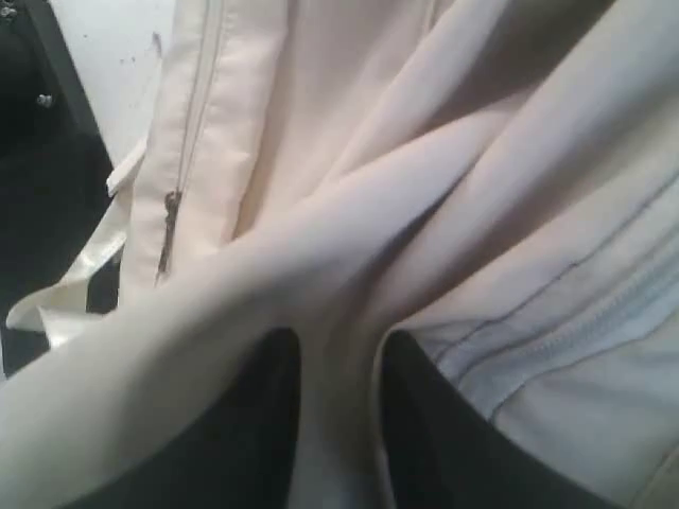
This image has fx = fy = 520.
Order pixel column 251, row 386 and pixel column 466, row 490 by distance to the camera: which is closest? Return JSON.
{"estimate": "pixel column 466, row 490"}
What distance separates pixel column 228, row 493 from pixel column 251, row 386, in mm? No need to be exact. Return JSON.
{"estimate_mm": 30}
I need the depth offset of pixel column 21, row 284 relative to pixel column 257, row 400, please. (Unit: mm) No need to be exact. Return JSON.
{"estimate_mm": 265}
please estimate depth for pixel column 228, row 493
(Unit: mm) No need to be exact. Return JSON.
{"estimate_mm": 61}
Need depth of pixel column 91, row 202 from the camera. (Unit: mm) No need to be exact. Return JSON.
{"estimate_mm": 353}
